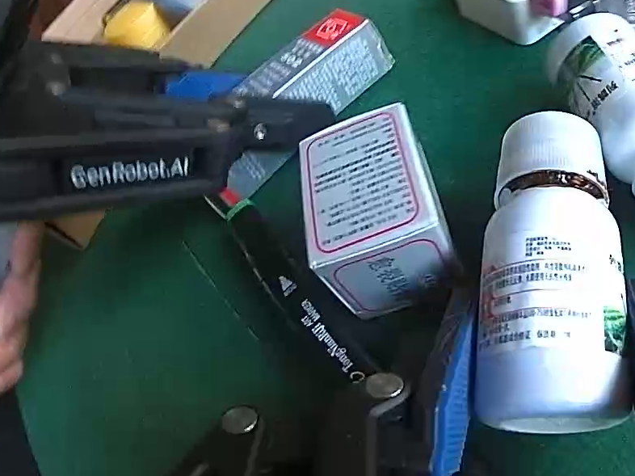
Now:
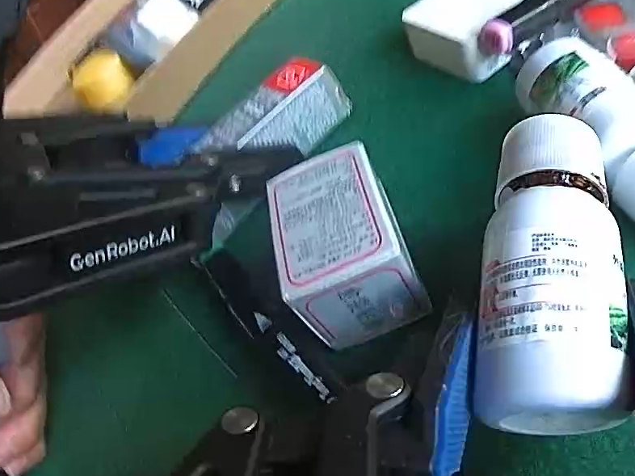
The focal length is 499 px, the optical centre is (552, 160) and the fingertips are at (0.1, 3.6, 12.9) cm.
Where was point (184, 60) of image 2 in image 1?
[221, 9]
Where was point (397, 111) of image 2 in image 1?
[442, 70]
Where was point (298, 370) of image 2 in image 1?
[321, 340]
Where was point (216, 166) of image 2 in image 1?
[243, 109]
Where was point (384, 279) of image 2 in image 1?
[418, 250]
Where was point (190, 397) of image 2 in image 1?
[207, 357]
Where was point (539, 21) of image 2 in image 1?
out of view
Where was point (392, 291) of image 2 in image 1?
[425, 262]
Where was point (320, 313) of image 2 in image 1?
[348, 282]
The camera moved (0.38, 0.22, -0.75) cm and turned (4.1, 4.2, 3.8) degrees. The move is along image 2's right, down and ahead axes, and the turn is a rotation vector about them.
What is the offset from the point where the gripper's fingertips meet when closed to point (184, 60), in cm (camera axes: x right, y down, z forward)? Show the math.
Same point in image 1: (221, 9)
Lens distortion: too large to triangulate
Depth ≈ 21.4 cm
Right of the camera ≈ -20.2 cm
Down from the camera ≈ -5.5 cm
Offset = (right, down, depth) - fingertips = (-20.2, -5.5, 21.4) - (0.1, 3.6, 12.9) = (-20.3, -9.1, 8.5) cm
Would the fingertips close on that exact spot? no
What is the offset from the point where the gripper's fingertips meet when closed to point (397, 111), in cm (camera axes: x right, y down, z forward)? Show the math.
Same point in image 1: (442, 70)
Lens distortion: small
Corrected for the turn = (442, 70) rotated by (-4.1, -4.2, -3.8) degrees = (400, 114)
Shift in x = 400 - 397 = 3 px, too small to triangulate
Depth ≈ 20.5 cm
Right of the camera ≈ -6.6 cm
Down from the camera ≈ -2.1 cm
Offset = (right, down, depth) - fingertips = (-6.6, -2.1, 20.5) - (0.1, 3.6, 12.9) = (-6.7, -5.7, 7.6) cm
Would the fingertips close on that exact spot? no
